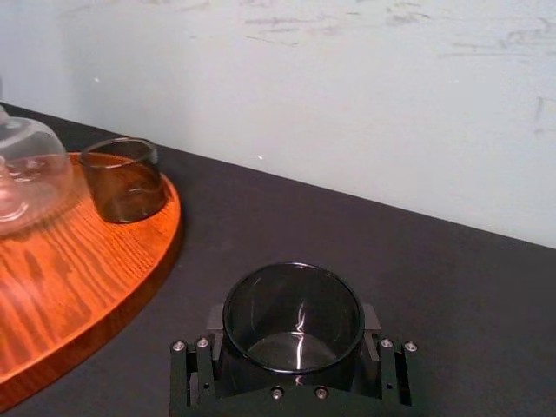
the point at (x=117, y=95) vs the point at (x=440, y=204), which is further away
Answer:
the point at (x=117, y=95)
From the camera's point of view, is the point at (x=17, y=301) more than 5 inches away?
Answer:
yep
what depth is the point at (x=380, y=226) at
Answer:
12.6 inches
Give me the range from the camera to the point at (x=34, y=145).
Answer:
12.0 inches
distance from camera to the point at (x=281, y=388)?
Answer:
4.8 inches
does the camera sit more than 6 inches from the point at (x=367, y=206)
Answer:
yep
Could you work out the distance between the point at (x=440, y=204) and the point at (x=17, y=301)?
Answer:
14.2 inches
